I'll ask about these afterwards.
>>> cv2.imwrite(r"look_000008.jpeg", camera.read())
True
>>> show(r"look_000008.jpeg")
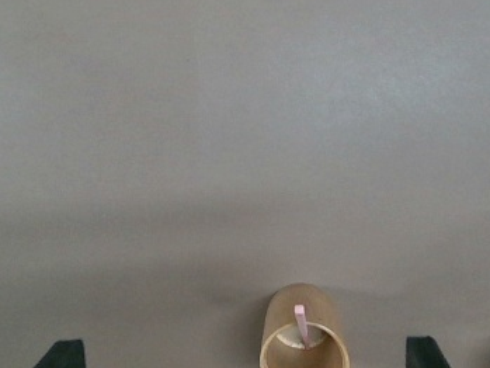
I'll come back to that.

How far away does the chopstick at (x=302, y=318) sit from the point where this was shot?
50.9cm.
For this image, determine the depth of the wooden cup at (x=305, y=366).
56.9cm.
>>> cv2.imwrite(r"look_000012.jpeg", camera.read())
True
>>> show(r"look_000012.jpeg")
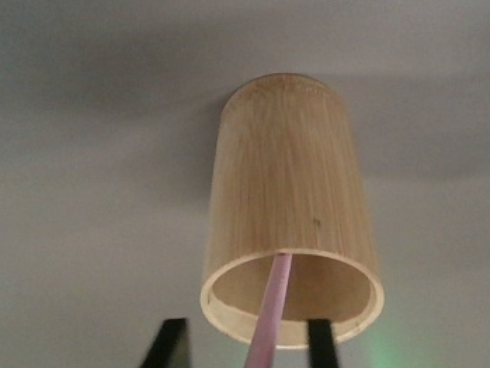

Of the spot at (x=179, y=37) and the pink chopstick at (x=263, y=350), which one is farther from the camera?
The spot at (x=179, y=37).
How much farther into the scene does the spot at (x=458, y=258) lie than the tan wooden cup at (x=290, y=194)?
17.4cm.
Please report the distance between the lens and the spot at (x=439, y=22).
28.4cm.
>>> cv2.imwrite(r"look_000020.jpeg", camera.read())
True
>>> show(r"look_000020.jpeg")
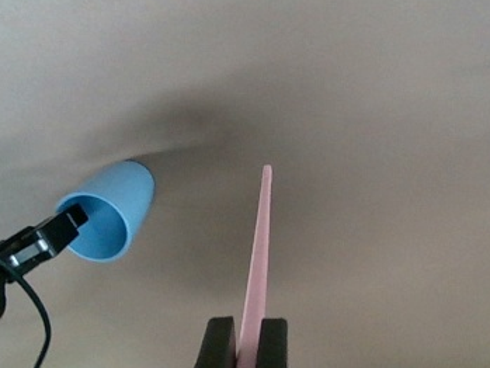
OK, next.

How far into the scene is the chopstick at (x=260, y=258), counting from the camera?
21.3cm.
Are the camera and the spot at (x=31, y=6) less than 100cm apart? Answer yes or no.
Yes.
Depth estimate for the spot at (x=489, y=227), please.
57.2cm.
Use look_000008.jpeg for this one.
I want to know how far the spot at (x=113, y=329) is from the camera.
65.1cm.
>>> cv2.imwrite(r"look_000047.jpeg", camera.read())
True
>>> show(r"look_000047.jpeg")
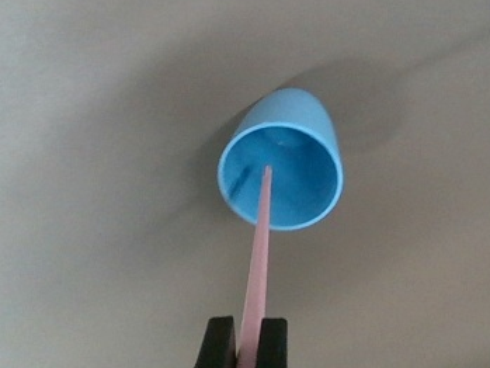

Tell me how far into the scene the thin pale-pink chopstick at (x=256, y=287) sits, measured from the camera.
18.7cm.
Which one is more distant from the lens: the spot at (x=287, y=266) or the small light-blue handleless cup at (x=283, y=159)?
The spot at (x=287, y=266).
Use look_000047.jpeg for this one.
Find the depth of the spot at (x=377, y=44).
39.3cm.
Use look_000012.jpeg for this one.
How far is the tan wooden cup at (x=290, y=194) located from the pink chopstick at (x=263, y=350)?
9.1cm.
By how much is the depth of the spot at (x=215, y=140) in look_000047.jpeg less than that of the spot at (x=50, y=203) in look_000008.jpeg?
19.6cm.
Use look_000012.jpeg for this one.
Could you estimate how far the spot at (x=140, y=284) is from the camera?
46.2cm.
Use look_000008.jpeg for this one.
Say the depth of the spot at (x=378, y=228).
61.4cm.
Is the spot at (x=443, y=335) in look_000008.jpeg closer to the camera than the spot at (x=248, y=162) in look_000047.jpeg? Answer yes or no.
No.
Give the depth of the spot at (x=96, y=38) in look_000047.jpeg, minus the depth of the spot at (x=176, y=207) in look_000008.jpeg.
-21.2cm.
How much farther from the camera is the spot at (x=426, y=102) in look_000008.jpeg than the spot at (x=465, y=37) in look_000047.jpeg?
21.3cm.
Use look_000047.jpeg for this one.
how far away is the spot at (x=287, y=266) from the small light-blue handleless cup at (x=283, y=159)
14.0cm.
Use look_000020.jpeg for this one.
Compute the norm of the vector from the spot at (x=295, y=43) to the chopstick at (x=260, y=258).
35.6cm.
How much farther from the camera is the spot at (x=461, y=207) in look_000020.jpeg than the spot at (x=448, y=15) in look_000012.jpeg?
28.8cm.
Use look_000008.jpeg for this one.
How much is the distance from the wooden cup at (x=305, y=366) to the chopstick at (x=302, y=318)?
8.8cm.
